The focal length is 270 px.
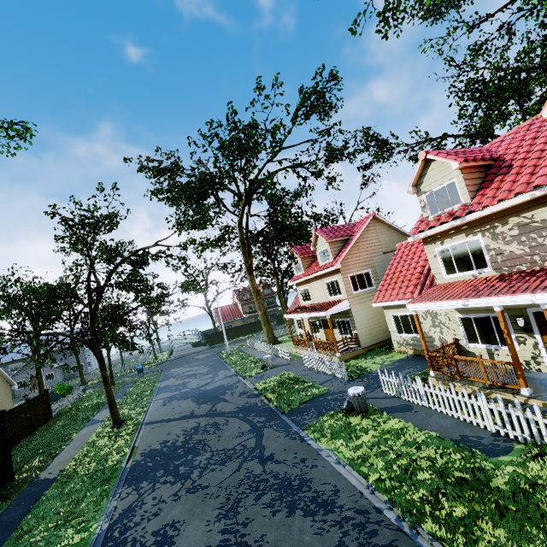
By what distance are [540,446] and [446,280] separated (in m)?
6.61

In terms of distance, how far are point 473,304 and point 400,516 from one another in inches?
258

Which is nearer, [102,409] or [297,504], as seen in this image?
[297,504]

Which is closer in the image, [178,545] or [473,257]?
[178,545]

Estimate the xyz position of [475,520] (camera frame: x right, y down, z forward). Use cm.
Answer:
(399, 487, 540)

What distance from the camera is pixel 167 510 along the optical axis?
8.14 metres

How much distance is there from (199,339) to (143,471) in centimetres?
6431

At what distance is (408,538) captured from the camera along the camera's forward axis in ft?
18.0

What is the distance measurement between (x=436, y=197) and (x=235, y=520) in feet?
43.6

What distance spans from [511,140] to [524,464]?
1174cm

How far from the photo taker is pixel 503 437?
7.54 metres

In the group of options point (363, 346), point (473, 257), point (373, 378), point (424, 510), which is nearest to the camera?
point (424, 510)

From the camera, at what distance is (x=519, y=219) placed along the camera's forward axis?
29.8ft

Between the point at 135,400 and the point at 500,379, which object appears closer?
the point at 500,379

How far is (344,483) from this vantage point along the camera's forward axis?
7449 millimetres

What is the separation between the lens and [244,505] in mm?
7539

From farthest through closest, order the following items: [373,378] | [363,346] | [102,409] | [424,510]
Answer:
[102,409] > [363,346] > [373,378] > [424,510]

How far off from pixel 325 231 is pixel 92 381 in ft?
142

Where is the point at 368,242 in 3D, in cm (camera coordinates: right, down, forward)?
(713, -233, 2045)

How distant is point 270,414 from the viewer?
1316 centimetres

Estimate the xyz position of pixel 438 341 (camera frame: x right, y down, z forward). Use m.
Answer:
(8.47, 3.48, 14.00)

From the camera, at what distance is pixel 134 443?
1401 centimetres

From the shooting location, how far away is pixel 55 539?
8047 mm
